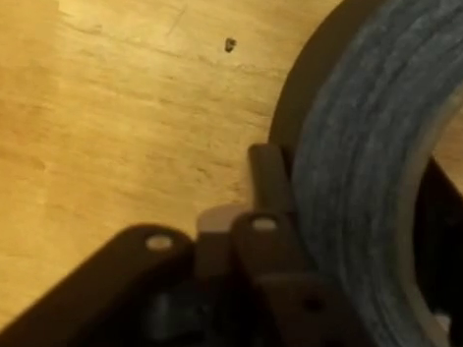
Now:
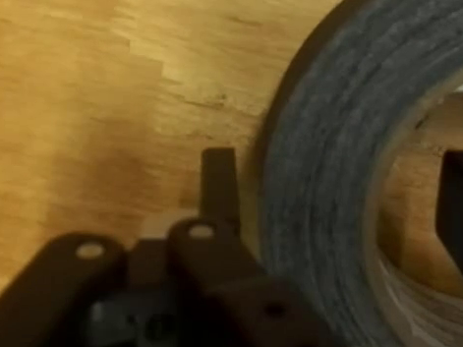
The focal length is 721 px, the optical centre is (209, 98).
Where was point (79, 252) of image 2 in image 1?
on the gripper
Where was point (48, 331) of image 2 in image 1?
on the gripper
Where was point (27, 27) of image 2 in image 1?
out of view
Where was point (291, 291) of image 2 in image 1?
on the gripper
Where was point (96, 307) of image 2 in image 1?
on the gripper
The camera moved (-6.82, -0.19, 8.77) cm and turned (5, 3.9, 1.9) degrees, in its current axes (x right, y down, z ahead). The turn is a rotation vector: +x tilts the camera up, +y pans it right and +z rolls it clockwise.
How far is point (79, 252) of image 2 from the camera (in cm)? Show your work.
In image 1: it moves with the camera, so can't triangulate
Depth by eye ≈ 11.5 cm
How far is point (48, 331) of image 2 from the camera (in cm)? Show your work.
In image 1: it moves with the camera, so can't triangulate
Depth by eye ≈ 9.7 cm
